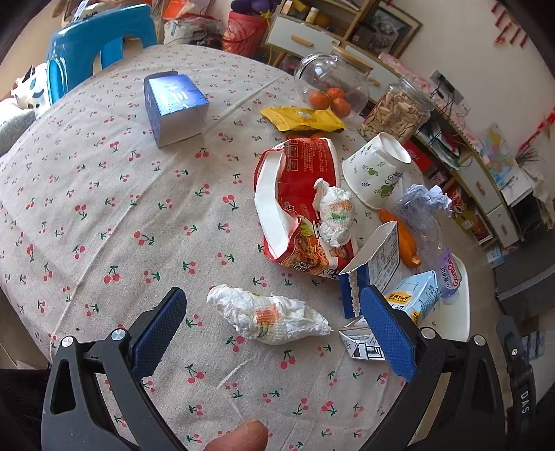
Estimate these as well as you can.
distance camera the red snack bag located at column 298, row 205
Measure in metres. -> 0.18 m
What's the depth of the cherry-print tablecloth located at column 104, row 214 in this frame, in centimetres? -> 16 cm
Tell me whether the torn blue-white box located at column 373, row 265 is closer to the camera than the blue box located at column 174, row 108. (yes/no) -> yes
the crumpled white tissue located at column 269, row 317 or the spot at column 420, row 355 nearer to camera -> the spot at column 420, row 355
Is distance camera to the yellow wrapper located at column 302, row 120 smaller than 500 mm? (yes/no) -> yes
